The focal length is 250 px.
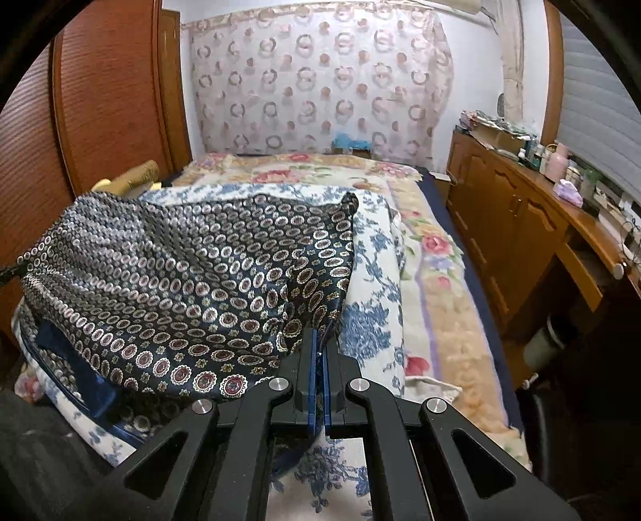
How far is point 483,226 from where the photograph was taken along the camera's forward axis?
1355 millimetres

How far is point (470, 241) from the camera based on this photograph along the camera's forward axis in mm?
1559

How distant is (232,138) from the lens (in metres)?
1.965

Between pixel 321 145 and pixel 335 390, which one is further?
pixel 321 145

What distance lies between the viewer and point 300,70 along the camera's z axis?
1.519m

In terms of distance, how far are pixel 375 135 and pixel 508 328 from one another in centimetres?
175.3

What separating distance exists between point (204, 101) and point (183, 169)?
3.335 ft

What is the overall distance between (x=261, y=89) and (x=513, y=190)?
6.599ft

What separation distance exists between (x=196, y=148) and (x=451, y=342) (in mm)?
2526

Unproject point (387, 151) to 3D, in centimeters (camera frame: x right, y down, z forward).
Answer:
(57.9, -105.1, 189.8)

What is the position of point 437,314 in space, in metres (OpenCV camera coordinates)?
(0.311, 0.107, 0.602)

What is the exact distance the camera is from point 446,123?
1.657 meters

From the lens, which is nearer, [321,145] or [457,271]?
[457,271]

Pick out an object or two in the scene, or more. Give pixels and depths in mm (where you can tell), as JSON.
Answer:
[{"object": "cloth", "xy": [180, 273]}, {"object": "bed", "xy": [421, 257], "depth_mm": 763}]

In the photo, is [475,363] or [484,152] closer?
[475,363]

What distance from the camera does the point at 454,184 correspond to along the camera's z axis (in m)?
1.786

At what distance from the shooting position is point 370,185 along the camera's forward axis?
117.5 cm

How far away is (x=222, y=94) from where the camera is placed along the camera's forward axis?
5.487ft
